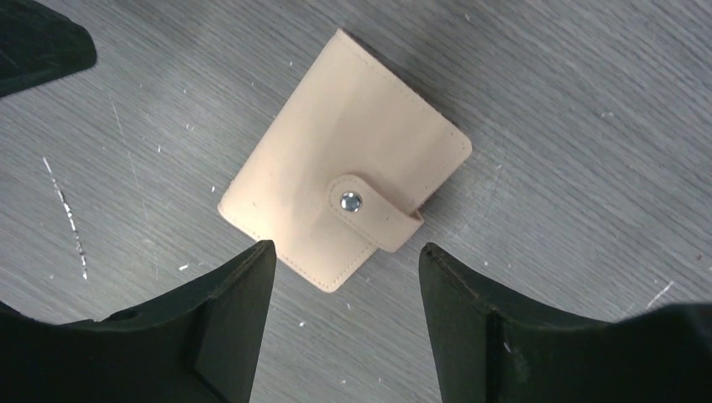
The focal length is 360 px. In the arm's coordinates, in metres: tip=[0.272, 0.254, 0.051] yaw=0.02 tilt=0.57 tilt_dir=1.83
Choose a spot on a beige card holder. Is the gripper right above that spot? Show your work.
Beige card holder: pixel (319, 180)
Where the gripper would land: (351, 230)
Offset right in the picture ≈ -0.016 m
Offset up in the picture ≈ 0.023 m
Picture right, in the arm's axes = (cos(yaw), sin(yaw)) = (cos(0.02), sin(0.02)) = (1.000, 0.020)
Picture up, in the arm's axes = (-sin(yaw), cos(yaw)) = (-0.020, 1.000)
Move = offset right × picture right + offset up × picture up = -0.016 × (1.000, 0.020) + 0.023 × (-0.020, 1.000) = (-0.016, 0.023) m
New position = tip + move = (0.272, 0.254) + (-0.016, 0.023) = (0.256, 0.277) m
Distance to move = √((-0.016)² + 0.023²) = 0.028 m
Lined up (within 0.02 m)? 0.028 ≥ 0.02, so no
